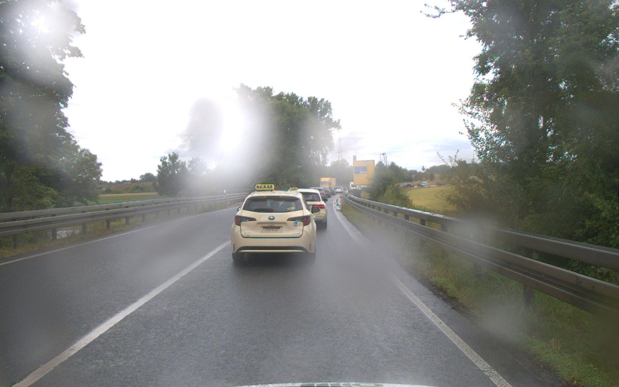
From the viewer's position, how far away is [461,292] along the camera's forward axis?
7551 mm

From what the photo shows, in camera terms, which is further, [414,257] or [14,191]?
[14,191]

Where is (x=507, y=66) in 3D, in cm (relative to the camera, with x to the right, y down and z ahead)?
(583, -356, 1569)

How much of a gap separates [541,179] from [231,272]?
22.0 feet

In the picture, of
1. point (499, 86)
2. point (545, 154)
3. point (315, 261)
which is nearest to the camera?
point (315, 261)

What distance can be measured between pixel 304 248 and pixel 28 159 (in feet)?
41.2

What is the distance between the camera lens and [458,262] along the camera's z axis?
946 centimetres

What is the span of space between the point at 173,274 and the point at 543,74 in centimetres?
960

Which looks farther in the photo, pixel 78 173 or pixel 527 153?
pixel 78 173

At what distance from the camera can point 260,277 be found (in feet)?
31.3

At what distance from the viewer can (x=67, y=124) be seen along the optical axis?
62.7 feet

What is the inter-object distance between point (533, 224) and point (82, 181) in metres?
51.0

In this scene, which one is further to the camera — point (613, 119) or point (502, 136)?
point (502, 136)

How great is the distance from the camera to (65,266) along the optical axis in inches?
406

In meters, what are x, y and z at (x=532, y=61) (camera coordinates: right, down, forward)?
(5.20, -2.94, 12.43)

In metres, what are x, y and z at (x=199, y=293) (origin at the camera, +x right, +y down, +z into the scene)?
(-1.68, 1.43, 7.59)

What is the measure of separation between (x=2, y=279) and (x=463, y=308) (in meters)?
7.54

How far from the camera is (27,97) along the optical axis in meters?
17.0

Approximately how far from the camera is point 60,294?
24.5 ft

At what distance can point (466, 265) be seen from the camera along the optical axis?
9792mm

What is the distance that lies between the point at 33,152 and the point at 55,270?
10.0 m

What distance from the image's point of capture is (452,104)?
1406 cm

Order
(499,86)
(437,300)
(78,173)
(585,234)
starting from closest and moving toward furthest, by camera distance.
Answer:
(437,300) → (585,234) → (499,86) → (78,173)
